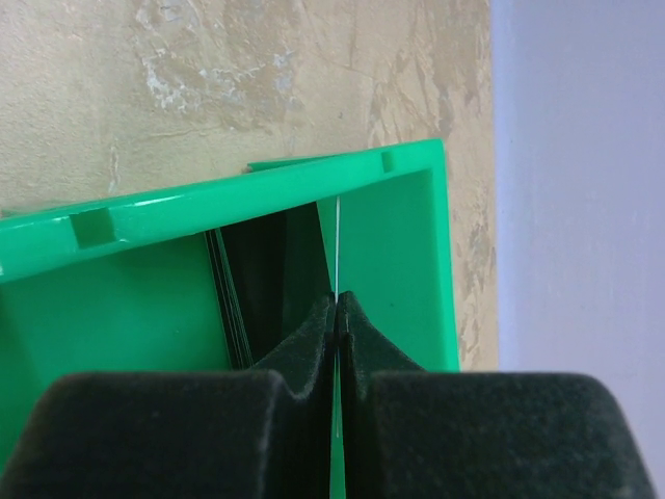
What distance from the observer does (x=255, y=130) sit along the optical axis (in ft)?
0.620

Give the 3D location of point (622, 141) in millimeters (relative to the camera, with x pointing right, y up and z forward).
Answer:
(222, 89, 316)

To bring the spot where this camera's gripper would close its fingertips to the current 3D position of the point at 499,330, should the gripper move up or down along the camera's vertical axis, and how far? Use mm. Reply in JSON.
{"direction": "down", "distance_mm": 58}

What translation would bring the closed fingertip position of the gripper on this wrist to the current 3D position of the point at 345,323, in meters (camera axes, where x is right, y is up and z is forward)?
(0.003, -0.002, -0.042)

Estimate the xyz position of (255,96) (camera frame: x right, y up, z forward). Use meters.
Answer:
(-0.039, 0.073, 0.187)

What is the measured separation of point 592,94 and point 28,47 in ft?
1.195

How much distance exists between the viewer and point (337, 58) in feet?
0.725

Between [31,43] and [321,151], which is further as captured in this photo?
[321,151]

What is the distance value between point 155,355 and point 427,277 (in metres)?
0.114

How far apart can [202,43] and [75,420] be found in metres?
0.172

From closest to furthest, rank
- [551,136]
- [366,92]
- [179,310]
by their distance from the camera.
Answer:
[179,310] < [366,92] < [551,136]

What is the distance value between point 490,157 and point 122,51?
30.0 cm

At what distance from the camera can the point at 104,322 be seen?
0.148 m

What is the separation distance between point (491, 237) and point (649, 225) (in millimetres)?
118

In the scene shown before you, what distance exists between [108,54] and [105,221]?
3.96 inches

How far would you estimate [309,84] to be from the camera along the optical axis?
20.9 centimetres

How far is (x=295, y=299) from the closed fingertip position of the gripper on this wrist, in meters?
0.051

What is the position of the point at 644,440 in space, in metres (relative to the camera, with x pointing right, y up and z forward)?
(0.265, -0.160, 0.350)

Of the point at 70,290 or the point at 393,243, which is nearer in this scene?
the point at 70,290

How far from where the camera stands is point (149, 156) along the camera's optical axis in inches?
6.16

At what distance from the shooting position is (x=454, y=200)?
1.048ft

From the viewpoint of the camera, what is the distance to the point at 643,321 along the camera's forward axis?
33.3 cm

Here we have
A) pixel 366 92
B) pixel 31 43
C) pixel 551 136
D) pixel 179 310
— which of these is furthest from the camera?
pixel 551 136

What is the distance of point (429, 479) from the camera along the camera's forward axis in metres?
0.029

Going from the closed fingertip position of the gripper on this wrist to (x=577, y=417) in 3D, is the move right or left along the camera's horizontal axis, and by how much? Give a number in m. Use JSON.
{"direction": "right", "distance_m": 0.020}

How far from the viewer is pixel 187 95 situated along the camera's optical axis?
16.5 centimetres

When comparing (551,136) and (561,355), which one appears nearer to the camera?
(551,136)
